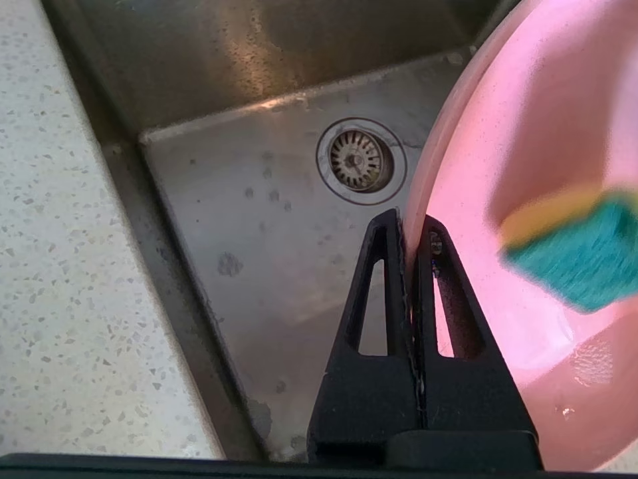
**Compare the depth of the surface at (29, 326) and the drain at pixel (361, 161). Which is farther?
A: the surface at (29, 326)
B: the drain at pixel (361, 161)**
B

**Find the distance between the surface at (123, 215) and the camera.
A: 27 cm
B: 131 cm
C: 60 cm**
A

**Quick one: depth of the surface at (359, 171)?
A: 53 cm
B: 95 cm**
A

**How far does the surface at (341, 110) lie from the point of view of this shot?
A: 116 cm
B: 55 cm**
B

